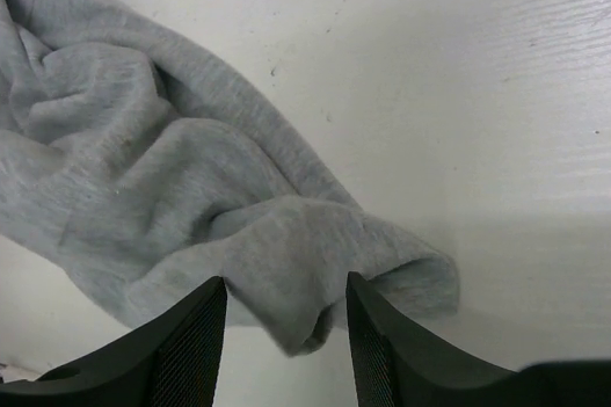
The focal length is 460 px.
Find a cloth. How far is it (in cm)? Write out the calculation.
Position in the image: (91, 135)
Opposite edges: (71, 277), (234, 71)
Apparent span = √((234 - 71)² + (277 - 71)²) = 263 px
Real span ≈ 11.8 cm
Depth = focal length × real span / apparent span = 460 × 11.8 / 263 = 20.6 cm
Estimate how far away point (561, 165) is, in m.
0.138
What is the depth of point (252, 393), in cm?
22.4
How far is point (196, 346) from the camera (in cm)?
11.0
